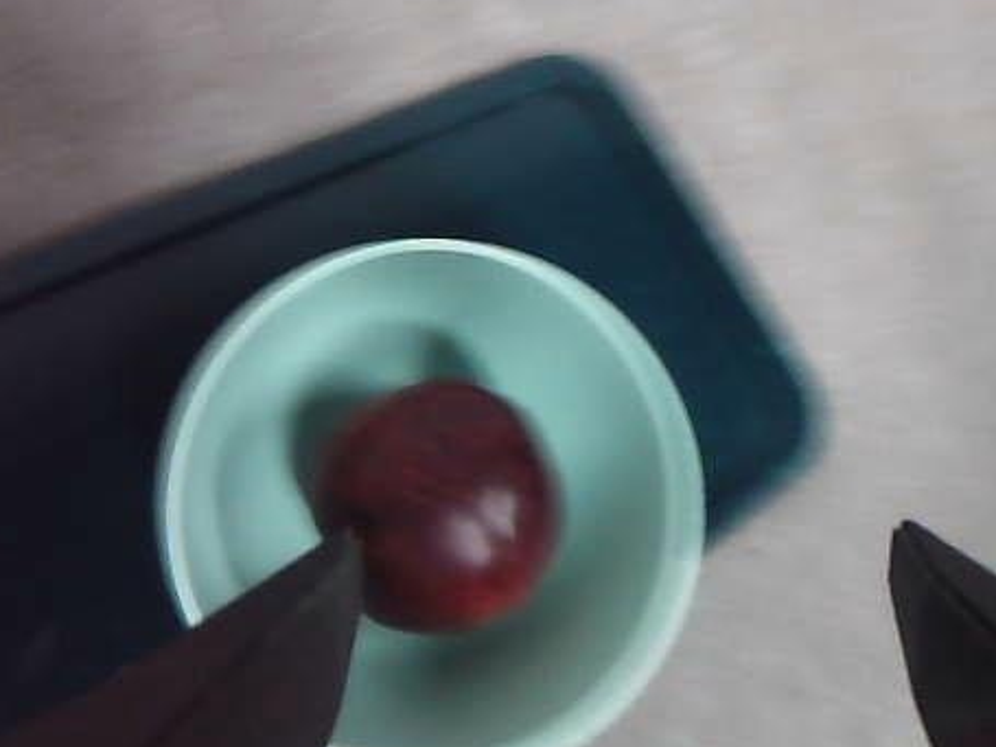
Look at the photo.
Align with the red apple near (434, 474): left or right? left
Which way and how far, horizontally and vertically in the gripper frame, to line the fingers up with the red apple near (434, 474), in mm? left 46 mm, down 44 mm
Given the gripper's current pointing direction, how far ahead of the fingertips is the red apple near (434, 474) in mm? 98 mm
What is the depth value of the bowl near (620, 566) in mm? 255 mm
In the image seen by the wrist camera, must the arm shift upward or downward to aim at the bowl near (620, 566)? down
